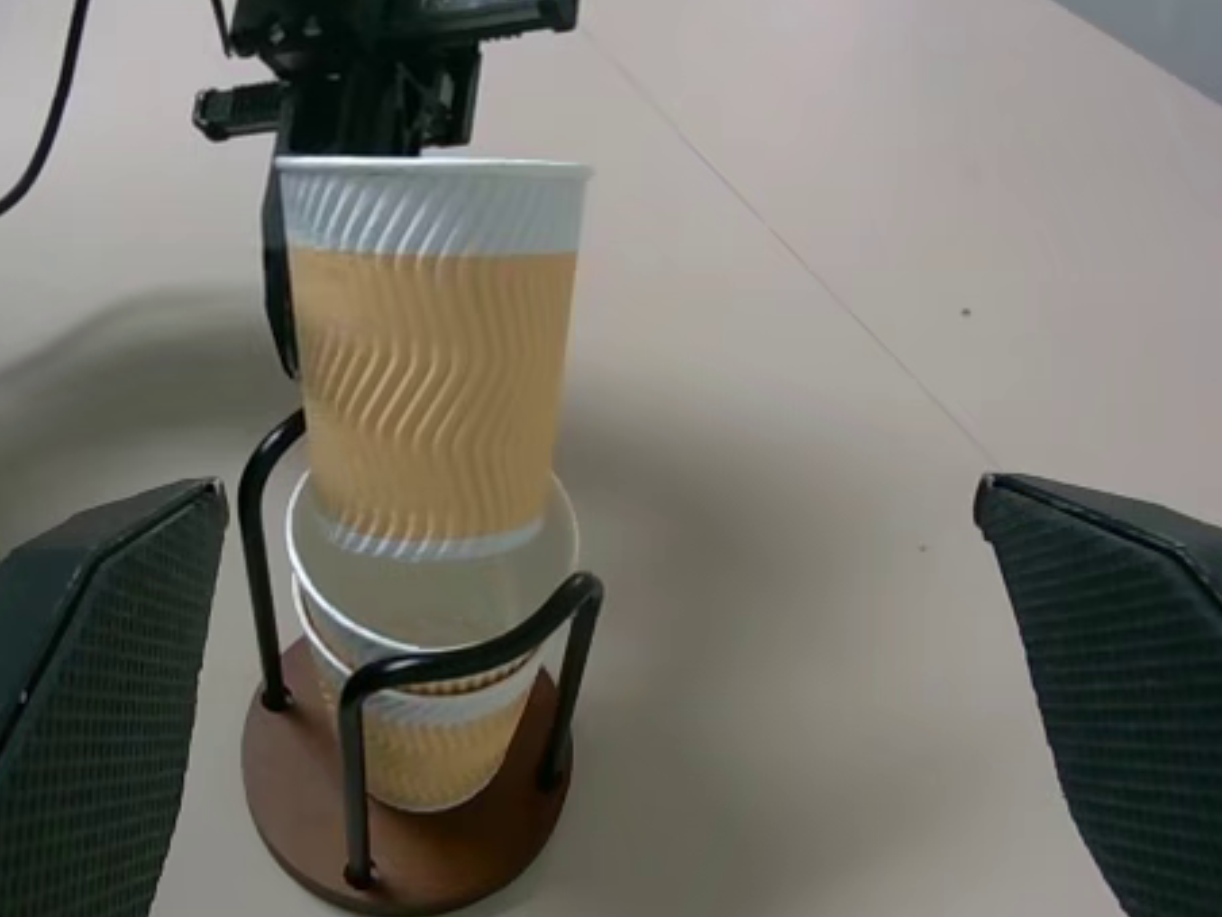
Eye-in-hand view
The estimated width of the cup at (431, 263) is 2.1 inches.
